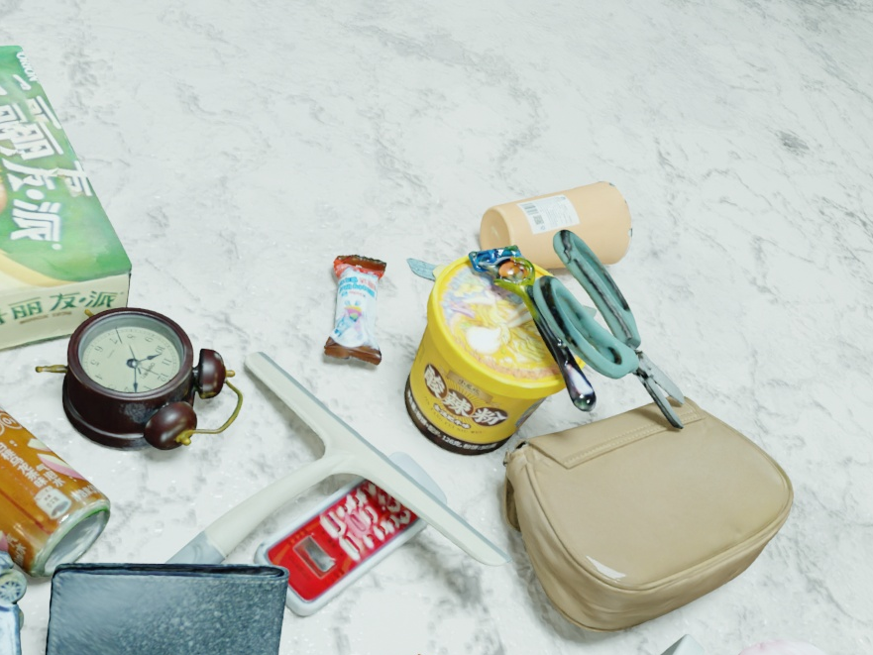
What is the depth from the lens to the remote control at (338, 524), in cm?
60.3
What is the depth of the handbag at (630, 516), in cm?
65.4
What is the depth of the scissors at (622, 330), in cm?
65.7
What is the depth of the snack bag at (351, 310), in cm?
71.3
